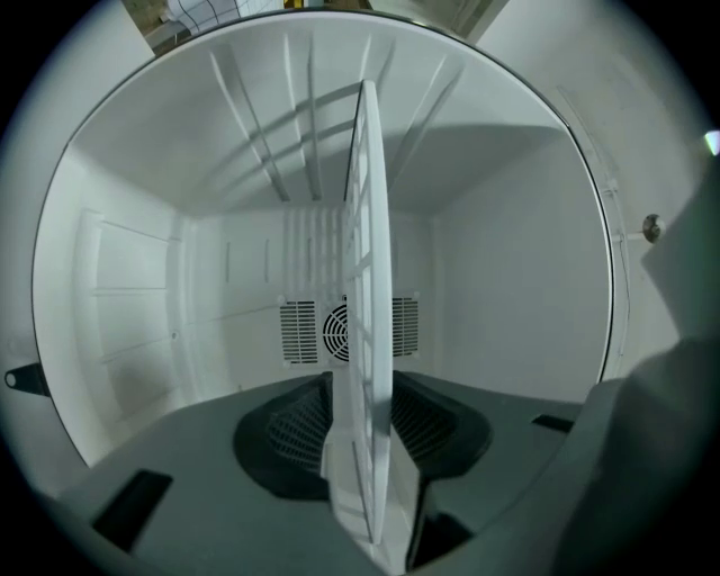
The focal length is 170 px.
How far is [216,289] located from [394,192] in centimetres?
27.8

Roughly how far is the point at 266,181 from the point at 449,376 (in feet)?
1.135

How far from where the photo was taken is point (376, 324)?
0.223 ft

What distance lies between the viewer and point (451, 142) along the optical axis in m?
0.105

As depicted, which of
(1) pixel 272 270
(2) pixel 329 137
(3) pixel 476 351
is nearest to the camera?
(2) pixel 329 137

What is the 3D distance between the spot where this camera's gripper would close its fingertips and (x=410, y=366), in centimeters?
16.1

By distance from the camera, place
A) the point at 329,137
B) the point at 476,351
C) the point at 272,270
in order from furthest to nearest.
the point at 272,270 → the point at 476,351 → the point at 329,137

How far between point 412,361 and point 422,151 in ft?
0.865

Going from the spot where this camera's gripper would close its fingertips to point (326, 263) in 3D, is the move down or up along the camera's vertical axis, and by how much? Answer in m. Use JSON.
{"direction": "up", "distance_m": 0.088}

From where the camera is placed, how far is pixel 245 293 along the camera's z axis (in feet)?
0.691

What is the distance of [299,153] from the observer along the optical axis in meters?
0.120

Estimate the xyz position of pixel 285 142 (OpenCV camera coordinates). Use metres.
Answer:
(-0.060, -0.119, 0.104)

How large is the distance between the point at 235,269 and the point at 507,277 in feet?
1.082

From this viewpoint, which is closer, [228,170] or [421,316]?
[228,170]

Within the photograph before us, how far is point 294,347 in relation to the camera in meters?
0.220

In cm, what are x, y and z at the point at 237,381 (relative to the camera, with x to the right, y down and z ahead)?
(-18.7, 14.2, 20.9)

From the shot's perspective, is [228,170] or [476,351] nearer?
[228,170]

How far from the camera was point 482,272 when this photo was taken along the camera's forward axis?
0.170 meters

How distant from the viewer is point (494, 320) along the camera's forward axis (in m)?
0.155

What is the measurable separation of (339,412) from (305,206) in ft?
0.986

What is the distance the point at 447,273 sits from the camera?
228 millimetres

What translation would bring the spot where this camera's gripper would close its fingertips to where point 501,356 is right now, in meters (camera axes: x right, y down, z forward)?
(0.141, 0.017, 0.033)

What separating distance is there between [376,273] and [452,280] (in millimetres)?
192

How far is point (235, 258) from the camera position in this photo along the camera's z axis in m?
0.206

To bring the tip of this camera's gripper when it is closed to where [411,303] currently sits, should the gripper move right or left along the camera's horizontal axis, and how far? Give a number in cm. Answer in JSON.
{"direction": "right", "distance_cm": 6.6}

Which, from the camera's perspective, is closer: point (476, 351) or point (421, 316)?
point (476, 351)

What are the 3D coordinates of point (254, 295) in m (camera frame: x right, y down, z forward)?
(-0.145, 0.008, 0.213)
